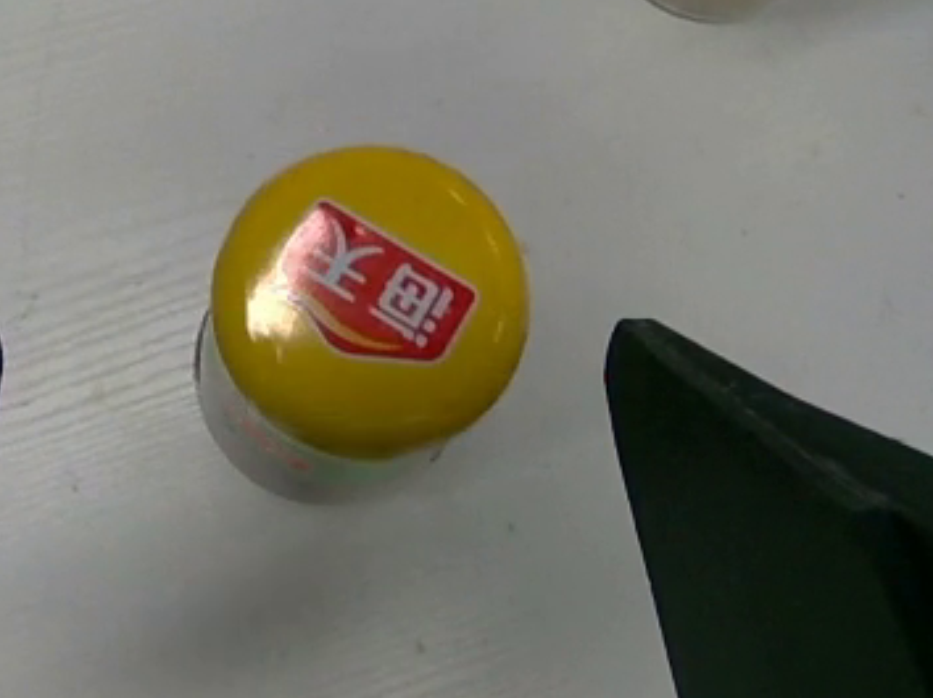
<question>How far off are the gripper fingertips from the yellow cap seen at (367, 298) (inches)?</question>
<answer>1.9 inches.</answer>
